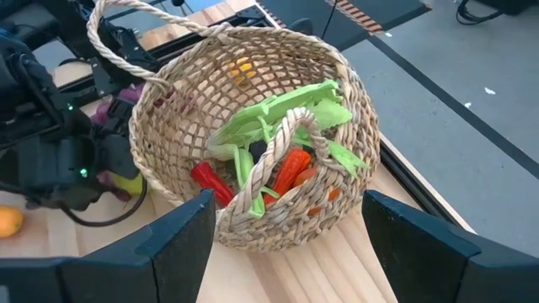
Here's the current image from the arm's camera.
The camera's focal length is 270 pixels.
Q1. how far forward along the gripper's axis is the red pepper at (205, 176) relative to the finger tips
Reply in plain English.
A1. Roughly 0.314 m ahead of the tips.

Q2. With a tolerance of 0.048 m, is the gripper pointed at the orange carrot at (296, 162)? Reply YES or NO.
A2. NO.

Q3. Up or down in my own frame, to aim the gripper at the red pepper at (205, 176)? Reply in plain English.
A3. The gripper should go down.

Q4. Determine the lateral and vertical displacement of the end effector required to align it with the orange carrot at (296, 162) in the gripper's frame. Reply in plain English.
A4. You'd move 0.031 m right and 0.088 m down.

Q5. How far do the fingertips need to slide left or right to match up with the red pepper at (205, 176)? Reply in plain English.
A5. I'd say 0.112 m left.

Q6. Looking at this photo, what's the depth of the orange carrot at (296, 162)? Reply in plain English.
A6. Roughly 0.372 m from the viewpoint.

